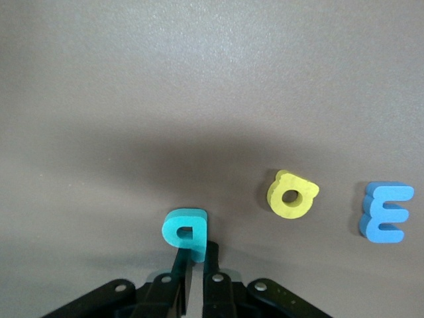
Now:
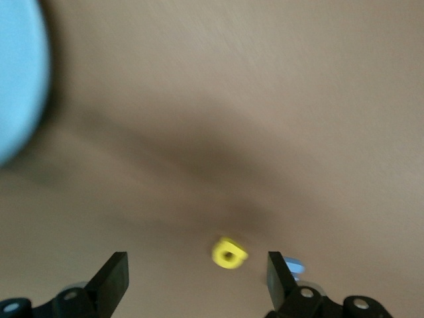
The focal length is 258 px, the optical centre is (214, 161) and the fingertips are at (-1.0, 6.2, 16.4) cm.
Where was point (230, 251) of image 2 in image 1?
[294, 188]
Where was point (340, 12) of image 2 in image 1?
out of view
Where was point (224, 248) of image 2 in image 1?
[285, 185]
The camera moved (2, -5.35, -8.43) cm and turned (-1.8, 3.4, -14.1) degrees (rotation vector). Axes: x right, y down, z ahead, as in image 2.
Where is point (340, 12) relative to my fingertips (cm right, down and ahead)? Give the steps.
In image 1: out of view, so can't triangulate
Estimated depth: about 18.0 cm
Right of the camera: about 9.0 cm
Down from the camera: about -10.5 cm
Offset = (right, down, depth) - fingertips = (9.0, -10.5, 18.0) - (-1.0, 6.2, 16.4) = (10.0, -16.7, 1.6) cm
Between the fingers? no
